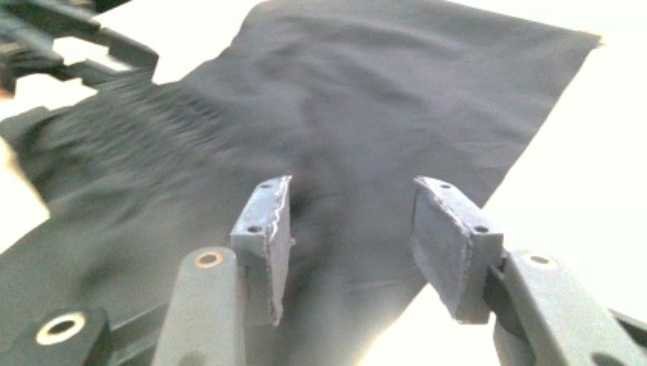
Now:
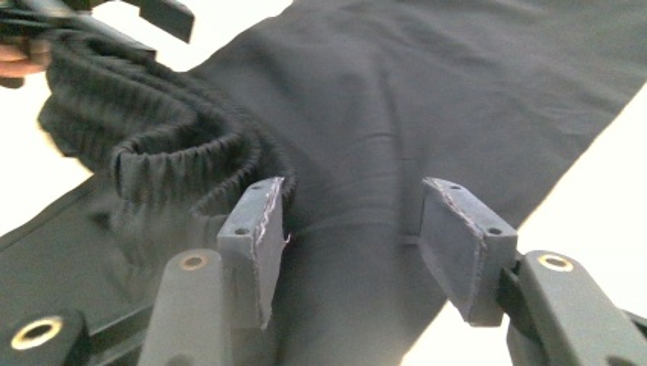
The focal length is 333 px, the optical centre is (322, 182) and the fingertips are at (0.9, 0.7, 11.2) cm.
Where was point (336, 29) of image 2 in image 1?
[270, 73]
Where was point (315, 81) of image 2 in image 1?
[252, 127]
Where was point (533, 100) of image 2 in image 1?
[454, 135]
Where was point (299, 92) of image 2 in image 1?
[240, 135]
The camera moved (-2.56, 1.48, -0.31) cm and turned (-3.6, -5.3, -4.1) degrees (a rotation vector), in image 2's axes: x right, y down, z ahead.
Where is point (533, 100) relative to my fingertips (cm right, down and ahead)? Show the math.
In image 1: (454, 135)
Lens distortion: small
With the camera's turn undone = (454, 135) rotated by (3.6, 5.3, 4.1) degrees = (497, 122)
Shift in x = 497 - 533 = -36 px
Pixels from centre = 497 - 322 = 175 px
Depth = (focal length × move right - pixels from centre × move ahead) / shift = (333 × (-2.56) - 175 × (-0.31)) / (-36) = (-852.48 - (-54.25)) / (-36) = -798.23 / (-36) = 22.2 cm
Right of the camera = (x - centre x) × depth / focal length = (533 - 322) × 22.2 / 333 = 14.1 cm
Down from the camera = (y - centre y) × depth / focal length = (100 - 182) × 22.2 / 333 = -5.5 cm
Offset = (right, down, depth) - fingertips = (14.1, -5.5, 22.2) - (0.9, 0.7, 11.2) = (13.2, -6.2, 11.0) cm
Would the fingertips close on that exact spot? no
